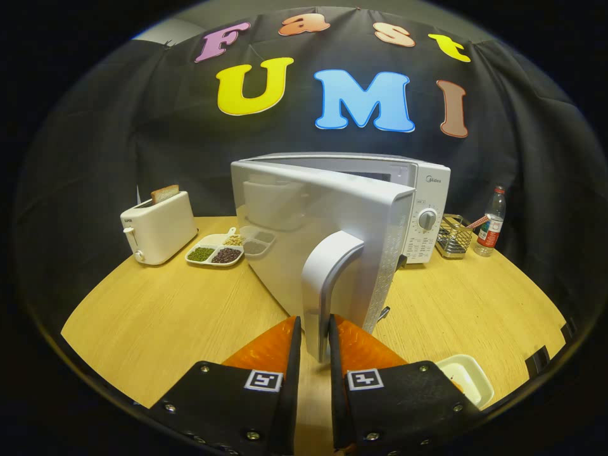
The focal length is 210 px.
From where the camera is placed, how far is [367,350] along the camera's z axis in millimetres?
87

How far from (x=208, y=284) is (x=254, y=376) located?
37.1 centimetres

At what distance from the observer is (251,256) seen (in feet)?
1.21

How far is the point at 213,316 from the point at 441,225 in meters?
0.57

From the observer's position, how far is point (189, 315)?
298mm

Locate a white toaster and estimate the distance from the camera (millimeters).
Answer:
[159,227], 434 millimeters

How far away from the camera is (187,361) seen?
8.25 inches

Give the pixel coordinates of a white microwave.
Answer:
(422,203)

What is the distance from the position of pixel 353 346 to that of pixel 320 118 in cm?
74.7

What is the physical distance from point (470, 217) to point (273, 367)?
948 mm

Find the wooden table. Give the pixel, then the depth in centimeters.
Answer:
[159,316], 28.6 centimeters

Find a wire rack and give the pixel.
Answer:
(453, 237)

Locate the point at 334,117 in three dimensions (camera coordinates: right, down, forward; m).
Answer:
(0.098, -0.445, 0.625)

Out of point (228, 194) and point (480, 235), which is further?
point (228, 194)

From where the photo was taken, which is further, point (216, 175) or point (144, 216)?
point (216, 175)

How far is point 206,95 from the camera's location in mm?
598

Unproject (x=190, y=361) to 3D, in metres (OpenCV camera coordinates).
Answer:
(-0.175, 0.224, 0.210)

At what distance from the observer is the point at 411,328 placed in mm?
259

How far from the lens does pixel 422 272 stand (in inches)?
15.27

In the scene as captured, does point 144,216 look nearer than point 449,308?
No

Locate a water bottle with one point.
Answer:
(491,221)

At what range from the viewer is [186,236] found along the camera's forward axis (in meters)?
0.56
